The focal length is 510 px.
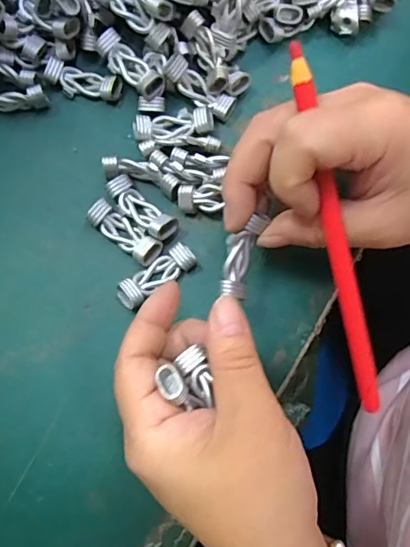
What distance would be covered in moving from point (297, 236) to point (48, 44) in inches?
7.59

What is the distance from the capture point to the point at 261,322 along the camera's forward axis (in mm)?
277

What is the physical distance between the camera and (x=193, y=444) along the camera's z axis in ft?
0.637

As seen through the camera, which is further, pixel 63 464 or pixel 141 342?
pixel 63 464

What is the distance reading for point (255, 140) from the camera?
22.3 centimetres

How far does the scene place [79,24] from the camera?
299 mm

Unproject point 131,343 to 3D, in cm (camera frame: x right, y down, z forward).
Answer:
(-3.2, 3.0, 21.9)

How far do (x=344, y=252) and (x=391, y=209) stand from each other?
27 millimetres

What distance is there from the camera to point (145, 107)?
29.6 centimetres

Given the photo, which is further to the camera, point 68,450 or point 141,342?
point 68,450

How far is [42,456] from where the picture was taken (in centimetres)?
25.4

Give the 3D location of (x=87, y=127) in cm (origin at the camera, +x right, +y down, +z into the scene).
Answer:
(-7.0, -8.6, 30.0)

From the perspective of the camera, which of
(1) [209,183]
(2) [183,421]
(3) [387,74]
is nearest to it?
(2) [183,421]

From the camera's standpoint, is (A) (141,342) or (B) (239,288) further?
(B) (239,288)

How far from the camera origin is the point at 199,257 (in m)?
0.281

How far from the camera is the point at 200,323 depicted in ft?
0.777

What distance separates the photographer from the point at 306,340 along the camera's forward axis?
0.273 metres

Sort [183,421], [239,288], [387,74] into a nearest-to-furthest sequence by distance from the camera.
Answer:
[183,421] < [239,288] < [387,74]

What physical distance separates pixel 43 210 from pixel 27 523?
16.5cm

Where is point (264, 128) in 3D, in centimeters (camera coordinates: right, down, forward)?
(2.5, -6.2, 22.2)

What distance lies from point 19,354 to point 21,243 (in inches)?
2.45

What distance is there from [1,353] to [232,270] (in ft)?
0.430

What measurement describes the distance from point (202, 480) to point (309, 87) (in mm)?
161
